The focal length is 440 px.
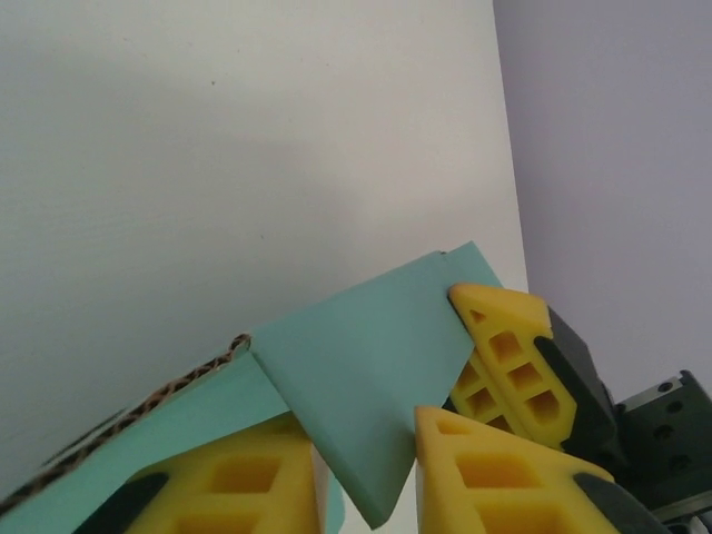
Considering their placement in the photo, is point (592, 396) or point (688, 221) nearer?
point (592, 396)

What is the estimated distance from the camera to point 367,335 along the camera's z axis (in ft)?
0.348

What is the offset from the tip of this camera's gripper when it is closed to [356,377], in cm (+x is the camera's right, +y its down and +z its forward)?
(-0.1, -1.1, 0.1)

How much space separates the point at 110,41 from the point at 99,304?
10.9 centimetres

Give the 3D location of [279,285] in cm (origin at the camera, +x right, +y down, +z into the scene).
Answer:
(-4.3, 1.1, 25.6)

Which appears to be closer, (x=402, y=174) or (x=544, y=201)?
(x=402, y=174)

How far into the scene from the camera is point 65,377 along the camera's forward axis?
6.43 inches

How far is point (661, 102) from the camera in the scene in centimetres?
52.6

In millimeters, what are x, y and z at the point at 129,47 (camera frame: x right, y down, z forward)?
(-97, -95, 187)

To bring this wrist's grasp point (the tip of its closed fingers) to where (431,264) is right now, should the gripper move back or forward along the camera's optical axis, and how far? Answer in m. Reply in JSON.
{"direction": "forward", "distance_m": 0.071}

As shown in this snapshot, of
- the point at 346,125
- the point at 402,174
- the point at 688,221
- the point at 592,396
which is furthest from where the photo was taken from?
the point at 688,221

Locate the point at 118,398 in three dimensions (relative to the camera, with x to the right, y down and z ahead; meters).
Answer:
(-0.097, 0.055, 0.179)

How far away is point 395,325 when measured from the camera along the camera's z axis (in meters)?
0.119

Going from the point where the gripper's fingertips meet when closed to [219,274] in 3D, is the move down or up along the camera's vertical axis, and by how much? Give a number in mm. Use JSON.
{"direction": "up", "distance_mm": 31}

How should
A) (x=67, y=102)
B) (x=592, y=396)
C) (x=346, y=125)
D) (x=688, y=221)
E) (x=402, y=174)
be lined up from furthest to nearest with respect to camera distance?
(x=688, y=221), (x=402, y=174), (x=346, y=125), (x=67, y=102), (x=592, y=396)

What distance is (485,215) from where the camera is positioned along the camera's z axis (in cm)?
53.9

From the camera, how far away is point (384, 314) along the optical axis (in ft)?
0.385

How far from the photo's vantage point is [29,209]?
15.6cm

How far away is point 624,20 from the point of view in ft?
1.744

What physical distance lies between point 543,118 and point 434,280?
21.88 inches

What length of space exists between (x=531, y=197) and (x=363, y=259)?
0.418 metres

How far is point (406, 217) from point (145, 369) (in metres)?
0.251

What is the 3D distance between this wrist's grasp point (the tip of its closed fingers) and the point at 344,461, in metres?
0.014

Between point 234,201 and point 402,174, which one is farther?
point 402,174

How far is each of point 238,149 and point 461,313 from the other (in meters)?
0.150

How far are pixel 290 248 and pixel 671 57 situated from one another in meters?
0.538

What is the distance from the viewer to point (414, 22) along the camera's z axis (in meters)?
0.406
